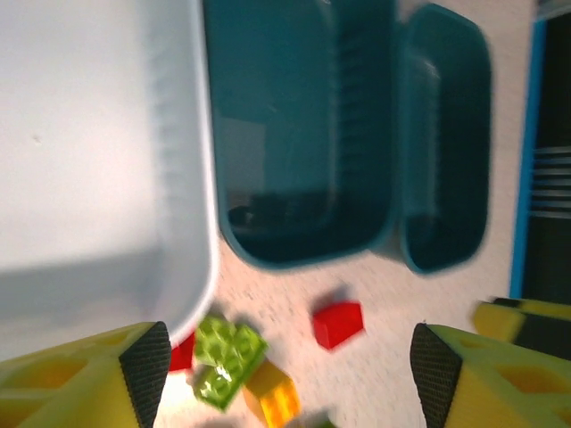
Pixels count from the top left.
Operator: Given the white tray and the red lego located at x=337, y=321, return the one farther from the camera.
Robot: The red lego.
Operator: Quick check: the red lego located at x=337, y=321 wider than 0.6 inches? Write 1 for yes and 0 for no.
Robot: 1
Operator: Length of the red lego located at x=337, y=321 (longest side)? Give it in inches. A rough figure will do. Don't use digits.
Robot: Two inches.
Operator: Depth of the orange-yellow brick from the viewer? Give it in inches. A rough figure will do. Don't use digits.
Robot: Eleven inches.
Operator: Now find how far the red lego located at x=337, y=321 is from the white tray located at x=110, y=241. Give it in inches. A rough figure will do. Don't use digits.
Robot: Eight inches.
